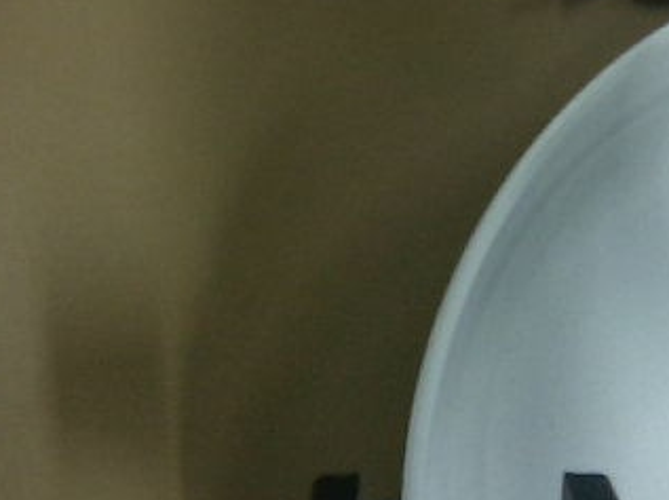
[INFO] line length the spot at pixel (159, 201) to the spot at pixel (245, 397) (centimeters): 4.1
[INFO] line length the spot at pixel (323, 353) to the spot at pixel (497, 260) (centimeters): 3.8
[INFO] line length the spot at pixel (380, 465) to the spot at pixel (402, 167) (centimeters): 6.1
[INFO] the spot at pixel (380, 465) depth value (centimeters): 20.2
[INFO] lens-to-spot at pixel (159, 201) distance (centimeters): 18.1
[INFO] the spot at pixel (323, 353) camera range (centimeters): 19.4
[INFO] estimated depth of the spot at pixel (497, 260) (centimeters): 18.9
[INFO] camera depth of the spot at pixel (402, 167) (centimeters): 19.3
